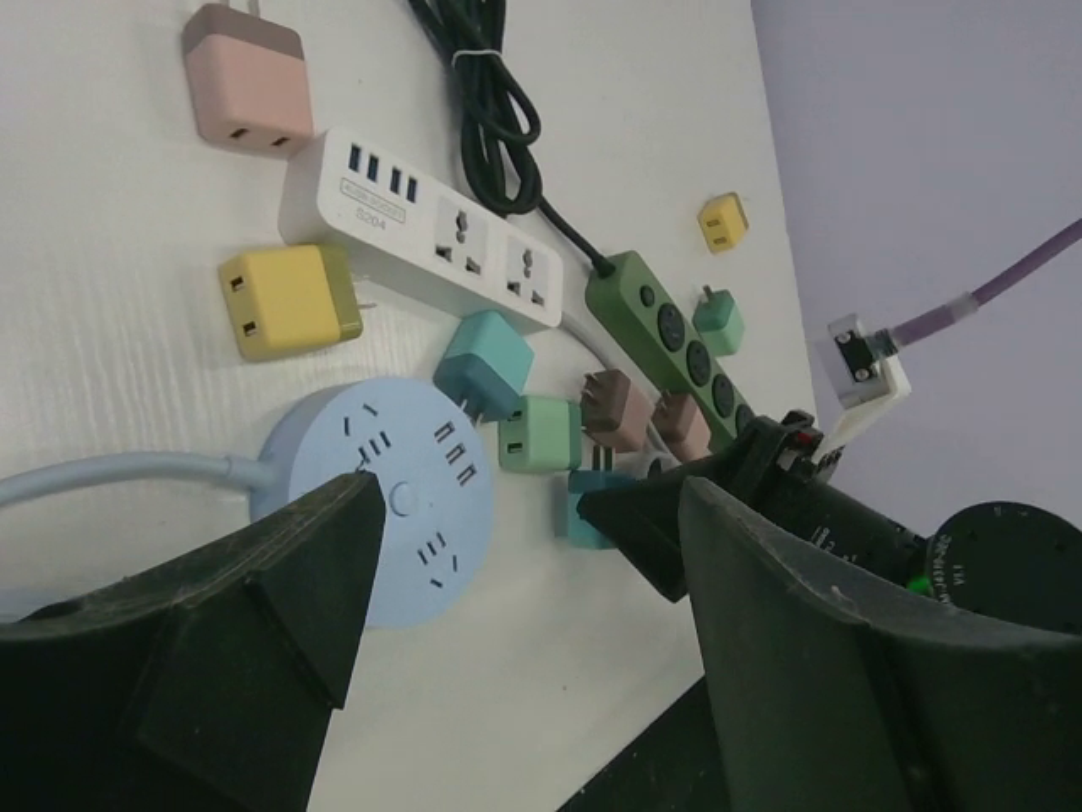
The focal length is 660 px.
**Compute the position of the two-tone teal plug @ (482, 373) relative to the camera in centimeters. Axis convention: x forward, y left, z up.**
33.2, 3.3, 2.0

